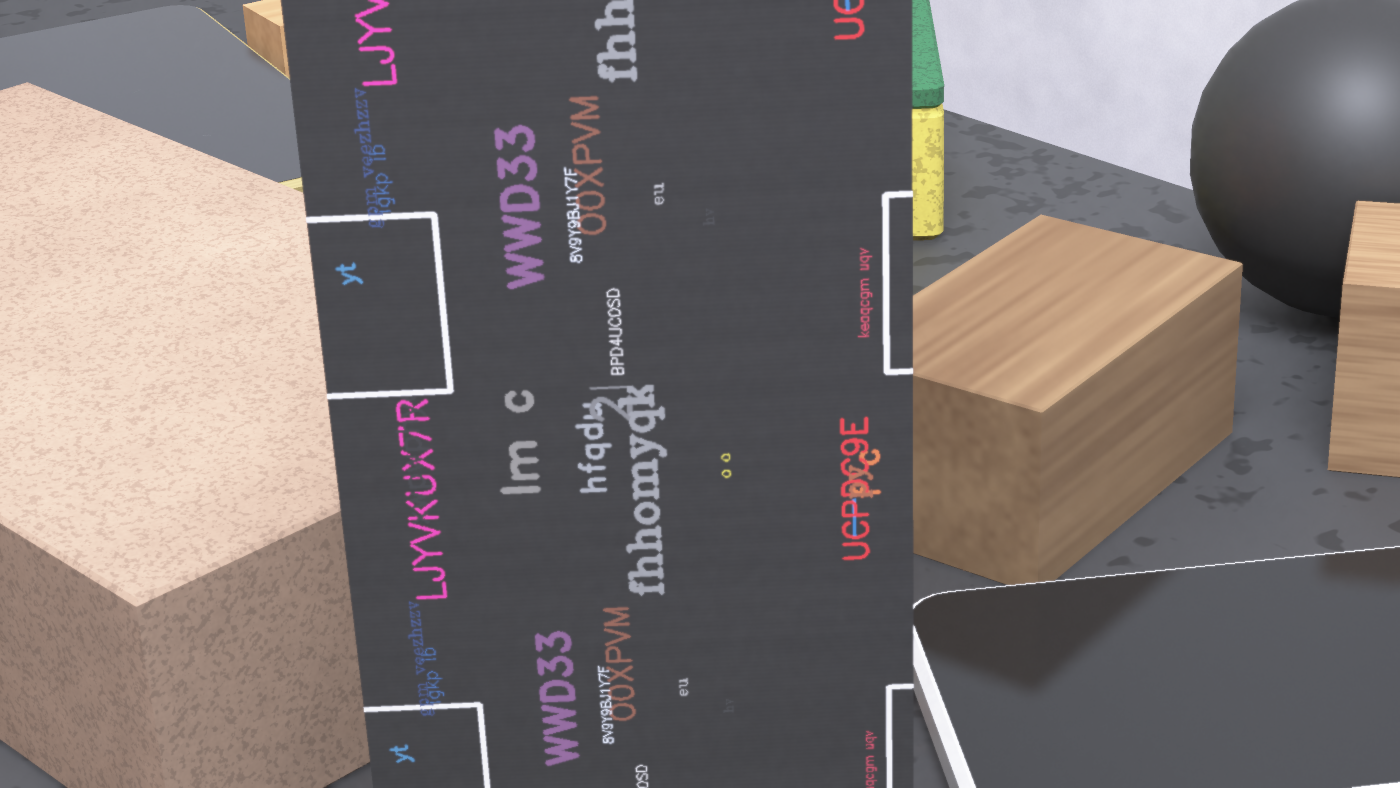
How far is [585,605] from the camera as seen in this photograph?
0.301m

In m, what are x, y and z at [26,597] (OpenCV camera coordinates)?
(-0.106, 0.032, 0.402)

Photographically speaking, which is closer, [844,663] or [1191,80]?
[844,663]

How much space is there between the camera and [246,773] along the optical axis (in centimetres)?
40.1

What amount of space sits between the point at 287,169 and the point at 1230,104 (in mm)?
239

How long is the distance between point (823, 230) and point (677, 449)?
0.103 feet

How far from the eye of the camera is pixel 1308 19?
1.740 ft

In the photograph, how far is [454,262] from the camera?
0.920 ft

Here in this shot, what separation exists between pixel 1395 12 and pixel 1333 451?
0.098m

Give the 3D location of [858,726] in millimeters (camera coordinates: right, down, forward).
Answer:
(19, 40, 309)

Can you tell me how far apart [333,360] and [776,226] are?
0.170 ft

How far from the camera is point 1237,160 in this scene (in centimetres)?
53.0

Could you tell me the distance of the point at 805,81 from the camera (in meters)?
0.272

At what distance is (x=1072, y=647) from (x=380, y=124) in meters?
0.197

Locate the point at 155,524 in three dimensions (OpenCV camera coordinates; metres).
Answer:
(-0.084, 0.020, 0.396)

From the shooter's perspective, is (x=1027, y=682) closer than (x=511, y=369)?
No

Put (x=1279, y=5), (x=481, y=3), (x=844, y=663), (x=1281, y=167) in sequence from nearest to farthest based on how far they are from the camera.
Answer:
(x=481, y=3), (x=844, y=663), (x=1281, y=167), (x=1279, y=5)

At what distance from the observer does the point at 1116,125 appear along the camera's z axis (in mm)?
1109

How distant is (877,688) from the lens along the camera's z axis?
307 mm

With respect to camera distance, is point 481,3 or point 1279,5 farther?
point 1279,5

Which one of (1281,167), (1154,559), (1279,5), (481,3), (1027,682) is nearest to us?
(481,3)

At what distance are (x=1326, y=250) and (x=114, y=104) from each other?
333 millimetres

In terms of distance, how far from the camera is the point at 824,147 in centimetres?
27.5
